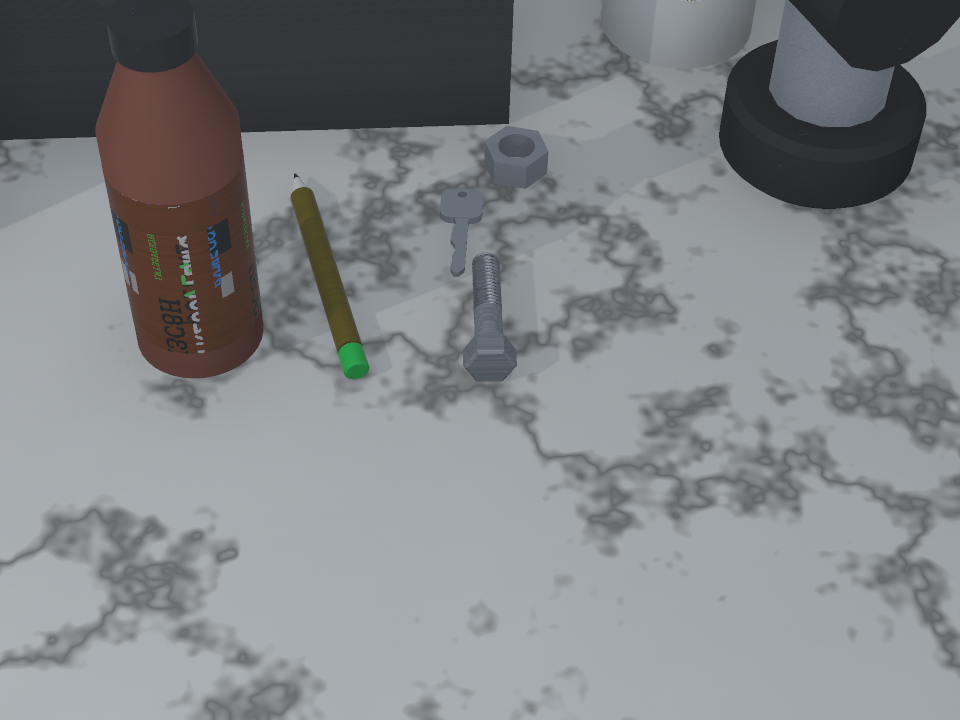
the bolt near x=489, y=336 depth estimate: 0.657 meters
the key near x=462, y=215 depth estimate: 0.727 meters
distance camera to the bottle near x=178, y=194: 0.591 meters
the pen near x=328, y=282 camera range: 0.688 meters
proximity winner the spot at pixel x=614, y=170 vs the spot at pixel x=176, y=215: The spot at pixel x=176, y=215
